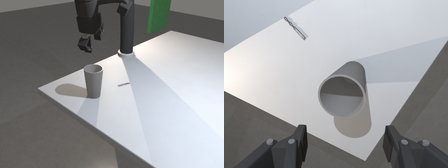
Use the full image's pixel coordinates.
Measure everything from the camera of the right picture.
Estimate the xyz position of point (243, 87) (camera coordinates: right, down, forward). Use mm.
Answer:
(-229, 8, 424)

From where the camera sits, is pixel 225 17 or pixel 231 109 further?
pixel 231 109

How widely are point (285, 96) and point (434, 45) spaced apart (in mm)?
322

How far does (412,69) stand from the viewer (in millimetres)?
313

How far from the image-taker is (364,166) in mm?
1298

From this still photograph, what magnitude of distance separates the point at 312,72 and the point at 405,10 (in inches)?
8.13

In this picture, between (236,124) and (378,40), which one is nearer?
(378,40)

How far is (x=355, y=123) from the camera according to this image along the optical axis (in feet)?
1.261

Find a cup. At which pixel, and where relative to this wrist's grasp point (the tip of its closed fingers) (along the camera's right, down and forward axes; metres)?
(344,91), offset (0.007, -0.030, 0.169)

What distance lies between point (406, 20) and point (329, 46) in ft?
0.471

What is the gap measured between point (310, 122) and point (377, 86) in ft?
0.605

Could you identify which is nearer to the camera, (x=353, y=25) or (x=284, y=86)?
(x=353, y=25)

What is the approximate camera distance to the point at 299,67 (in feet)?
1.202

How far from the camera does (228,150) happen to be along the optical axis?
162.5 cm

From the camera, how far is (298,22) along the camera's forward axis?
331mm

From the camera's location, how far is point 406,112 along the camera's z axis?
1060mm

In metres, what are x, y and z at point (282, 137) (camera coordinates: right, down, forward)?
(-0.436, 0.436, 1.395)

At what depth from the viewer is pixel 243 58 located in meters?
0.392
